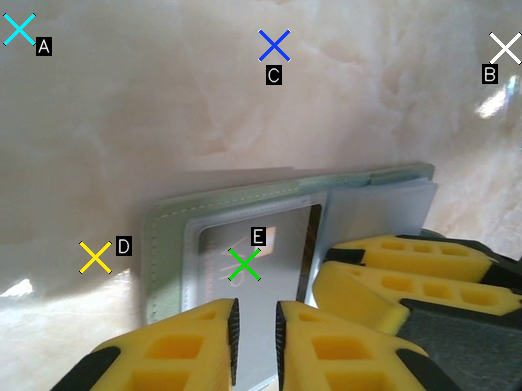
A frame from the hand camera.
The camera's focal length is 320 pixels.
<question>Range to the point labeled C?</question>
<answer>9.7 cm</answer>
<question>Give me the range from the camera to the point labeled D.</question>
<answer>9.0 cm</answer>
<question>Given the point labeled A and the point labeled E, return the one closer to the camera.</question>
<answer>the point labeled A</answer>
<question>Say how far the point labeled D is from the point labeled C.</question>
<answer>8.1 cm</answer>
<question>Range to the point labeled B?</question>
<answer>17.8 cm</answer>
